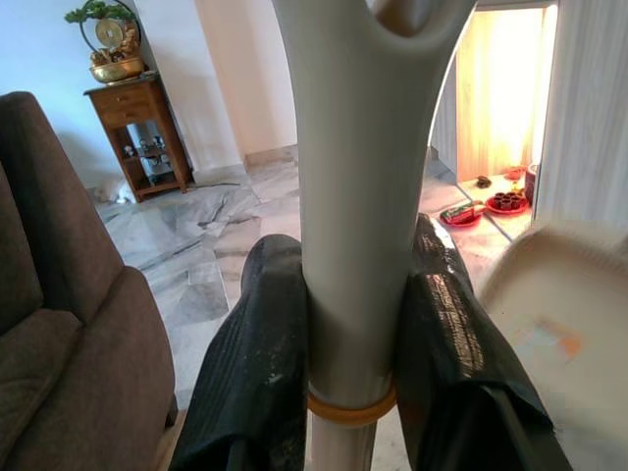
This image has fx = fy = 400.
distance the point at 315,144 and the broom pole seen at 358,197 1.1 cm
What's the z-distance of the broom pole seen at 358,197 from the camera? 6.3 cm
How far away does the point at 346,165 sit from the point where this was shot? 6.2 cm
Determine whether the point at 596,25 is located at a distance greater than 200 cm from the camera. nope
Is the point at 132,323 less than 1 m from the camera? yep
